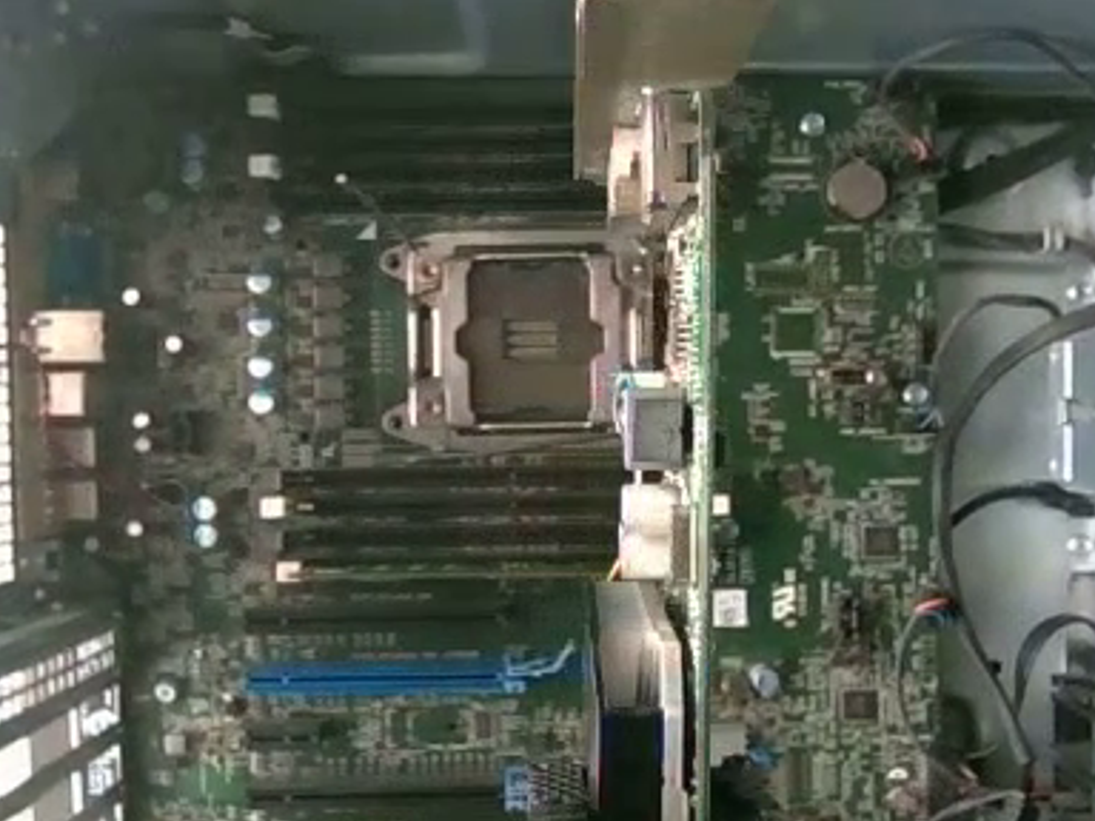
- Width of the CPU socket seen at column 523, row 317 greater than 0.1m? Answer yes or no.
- no
